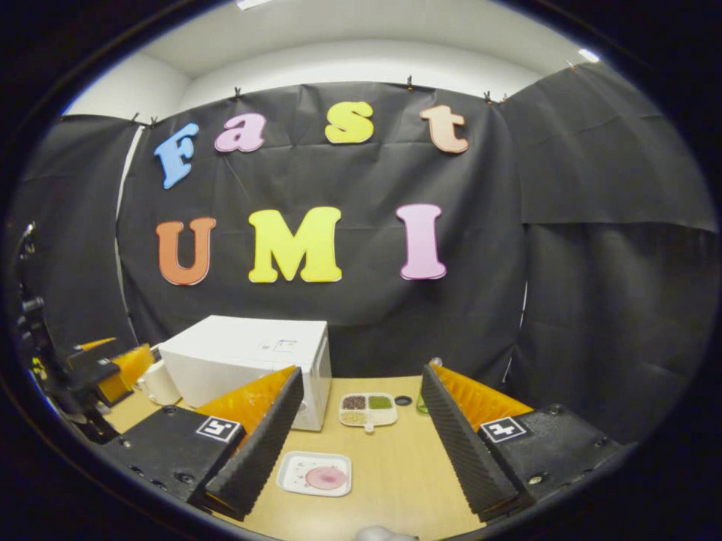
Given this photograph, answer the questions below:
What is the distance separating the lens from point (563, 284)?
1.897ft

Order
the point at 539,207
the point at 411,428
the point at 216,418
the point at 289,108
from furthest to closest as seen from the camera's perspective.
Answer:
the point at 289,108, the point at 539,207, the point at 411,428, the point at 216,418

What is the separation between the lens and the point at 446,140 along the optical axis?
0.757 m

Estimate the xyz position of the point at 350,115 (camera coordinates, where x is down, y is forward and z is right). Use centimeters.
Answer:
(-68.7, 75.0, -3.9)

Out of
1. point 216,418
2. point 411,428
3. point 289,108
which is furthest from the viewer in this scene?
point 289,108

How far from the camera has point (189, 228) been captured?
0.733 metres

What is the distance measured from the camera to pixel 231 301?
79.0 cm

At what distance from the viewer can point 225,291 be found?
0.783m

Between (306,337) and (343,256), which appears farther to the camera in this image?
(343,256)

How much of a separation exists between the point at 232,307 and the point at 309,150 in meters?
0.722

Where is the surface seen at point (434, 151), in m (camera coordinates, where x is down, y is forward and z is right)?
(-0.508, 0.768, 0.275)

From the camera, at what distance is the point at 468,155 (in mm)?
756

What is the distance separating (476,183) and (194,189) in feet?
3.551

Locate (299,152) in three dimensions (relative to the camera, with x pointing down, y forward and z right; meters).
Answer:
(-0.498, 0.772, -0.225)

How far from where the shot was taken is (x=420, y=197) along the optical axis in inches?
31.29

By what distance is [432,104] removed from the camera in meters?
0.737

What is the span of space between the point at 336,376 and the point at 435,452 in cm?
57.6

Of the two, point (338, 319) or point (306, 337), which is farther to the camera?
point (338, 319)

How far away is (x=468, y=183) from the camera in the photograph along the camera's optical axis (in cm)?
76.0

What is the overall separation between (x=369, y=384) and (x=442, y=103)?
4.189 feet

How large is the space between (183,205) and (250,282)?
1.493ft

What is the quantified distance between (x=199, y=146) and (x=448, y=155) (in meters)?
1.015

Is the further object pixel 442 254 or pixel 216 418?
pixel 442 254
